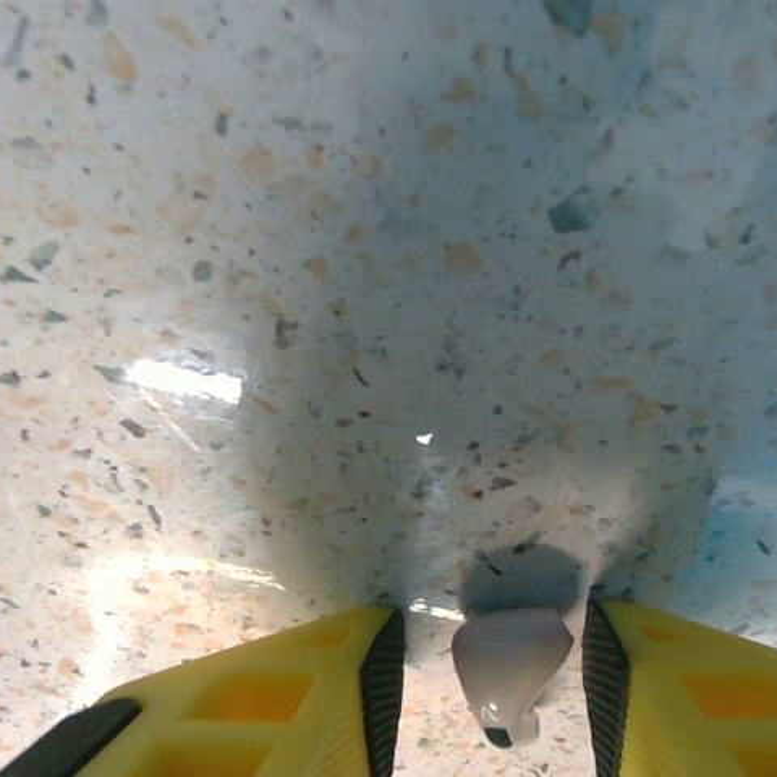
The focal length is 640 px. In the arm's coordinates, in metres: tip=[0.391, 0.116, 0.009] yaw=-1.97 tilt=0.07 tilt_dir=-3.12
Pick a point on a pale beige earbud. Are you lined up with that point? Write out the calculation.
Pale beige earbud: at (509, 669)
Going straight down, the gripper lands at: (490, 630)
Gap right in the picture: about 0.002 m
Gap up in the picture: about 0.004 m
Picture right, in the arm's axes = (cos(yaw), sin(yaw)) = (cos(-1.97), sin(-1.97)) = (-0.389, -0.921)
Picture up, in the arm's axes = (-sin(yaw), cos(yaw)) = (0.921, -0.389)
Move = gap right * picture right + gap up * picture up = 0.002 * (-0.389, -0.921) + 0.004 * (0.921, -0.389) = (0.003, -0.003) m
Target = tip + move = (0.391, 0.116) + (0.003, -0.003) = (0.394, 0.113) m
Distance to move = sqrt(0.003^2 + (-0.003)^2) = 0.004 m
Lined up (within 0.02 m)? 0.004 < 0.02, so yes
